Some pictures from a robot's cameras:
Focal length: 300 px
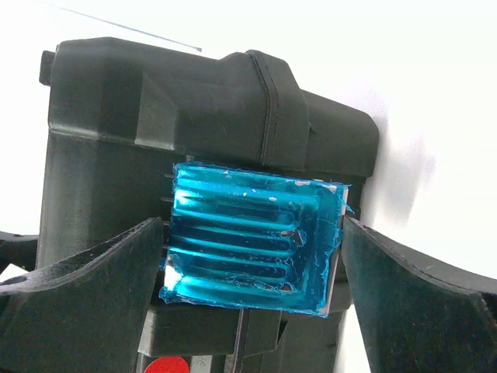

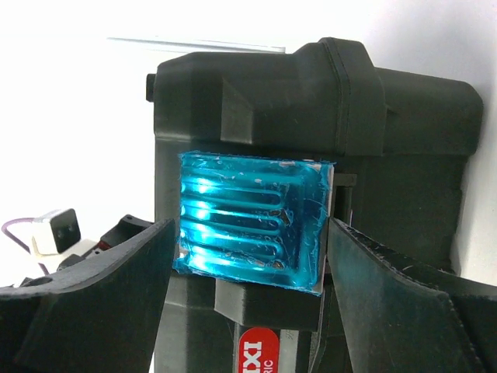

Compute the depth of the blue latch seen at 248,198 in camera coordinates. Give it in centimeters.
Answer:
Close to 14.5 centimeters.
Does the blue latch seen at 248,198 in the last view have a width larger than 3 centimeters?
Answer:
Yes
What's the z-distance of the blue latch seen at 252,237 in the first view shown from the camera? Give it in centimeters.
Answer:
It's about 14.8 centimeters away.
